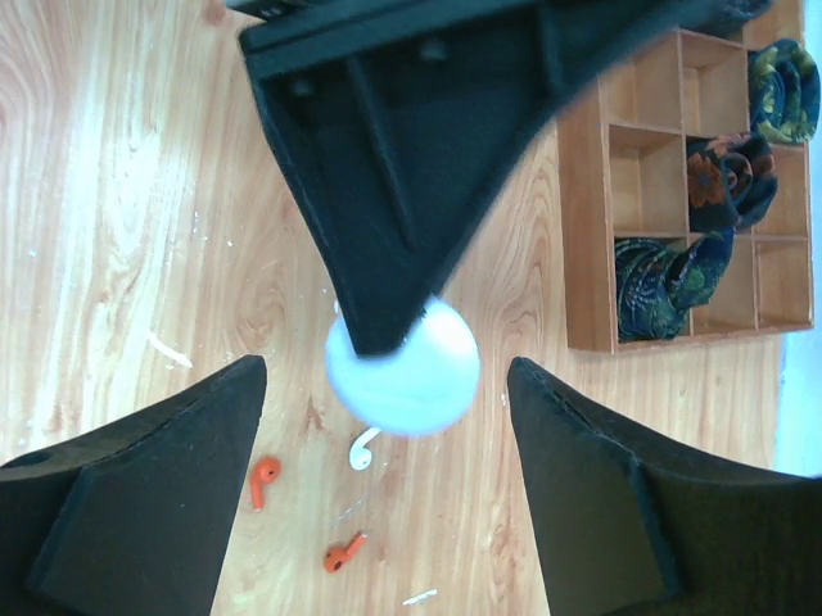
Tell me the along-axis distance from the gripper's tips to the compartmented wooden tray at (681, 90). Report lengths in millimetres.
313 mm.
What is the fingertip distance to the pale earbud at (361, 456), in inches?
8.2 in.
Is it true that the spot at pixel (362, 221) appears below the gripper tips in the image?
No.
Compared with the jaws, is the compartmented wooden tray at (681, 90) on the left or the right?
Right.
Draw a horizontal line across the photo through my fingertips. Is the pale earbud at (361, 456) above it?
No.
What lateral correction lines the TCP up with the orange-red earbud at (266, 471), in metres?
Left by 0.081 m.
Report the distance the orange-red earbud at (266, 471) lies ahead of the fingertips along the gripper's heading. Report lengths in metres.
0.039 m.
